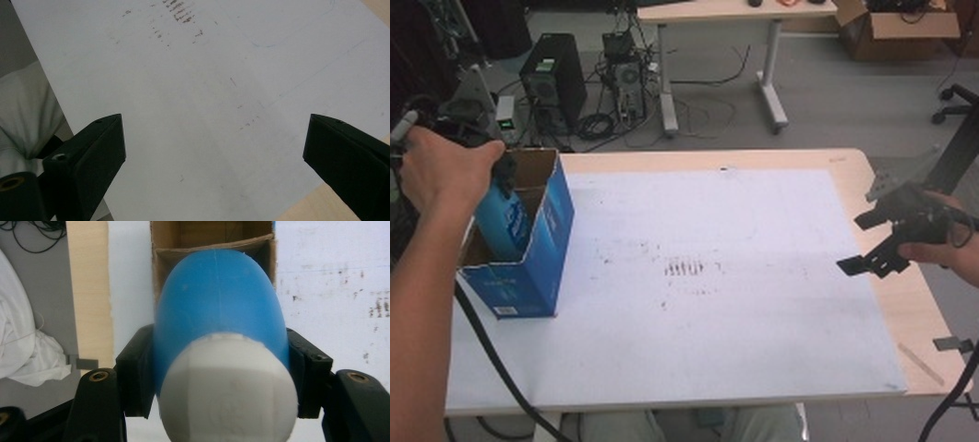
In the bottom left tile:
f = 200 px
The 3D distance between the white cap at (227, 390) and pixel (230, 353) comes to 0.011 metres.
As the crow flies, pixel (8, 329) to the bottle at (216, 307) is 1.397 metres.
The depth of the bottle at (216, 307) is 0.076 metres.
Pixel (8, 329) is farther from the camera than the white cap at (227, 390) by 0.994 metres.
